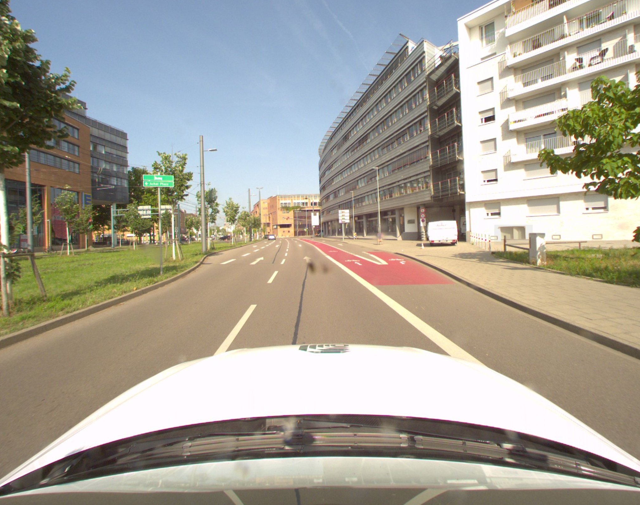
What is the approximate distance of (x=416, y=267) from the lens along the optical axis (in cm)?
1307

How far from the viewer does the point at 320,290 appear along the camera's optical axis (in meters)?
8.12

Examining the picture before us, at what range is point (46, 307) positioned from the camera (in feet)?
19.4

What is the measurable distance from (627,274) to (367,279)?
6325 mm

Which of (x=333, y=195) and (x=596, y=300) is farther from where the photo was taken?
(x=333, y=195)

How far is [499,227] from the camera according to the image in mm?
27717

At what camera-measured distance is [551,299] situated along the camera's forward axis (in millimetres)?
6099

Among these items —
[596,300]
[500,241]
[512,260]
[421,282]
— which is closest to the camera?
[596,300]

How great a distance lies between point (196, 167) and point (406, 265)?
19353mm

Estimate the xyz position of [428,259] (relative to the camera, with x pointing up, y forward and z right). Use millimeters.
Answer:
(-306, 15419, 5466)

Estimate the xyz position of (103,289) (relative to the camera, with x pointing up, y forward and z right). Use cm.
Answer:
(-98, 849, -595)

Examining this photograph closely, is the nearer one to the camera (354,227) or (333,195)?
(354,227)

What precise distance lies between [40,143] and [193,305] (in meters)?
4.56

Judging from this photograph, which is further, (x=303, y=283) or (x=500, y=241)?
(x=500, y=241)

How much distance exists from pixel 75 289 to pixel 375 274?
923 cm

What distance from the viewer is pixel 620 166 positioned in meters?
8.26

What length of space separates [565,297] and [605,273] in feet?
10.1

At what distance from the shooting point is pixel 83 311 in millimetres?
5856

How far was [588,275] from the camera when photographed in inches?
319

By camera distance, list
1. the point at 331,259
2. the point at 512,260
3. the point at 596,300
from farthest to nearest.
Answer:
1. the point at 331,259
2. the point at 512,260
3. the point at 596,300

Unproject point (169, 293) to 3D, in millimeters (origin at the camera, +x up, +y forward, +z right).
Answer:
(-1043, 8054, -3931)

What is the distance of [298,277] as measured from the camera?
10719 millimetres

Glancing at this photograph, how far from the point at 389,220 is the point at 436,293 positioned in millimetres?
48864
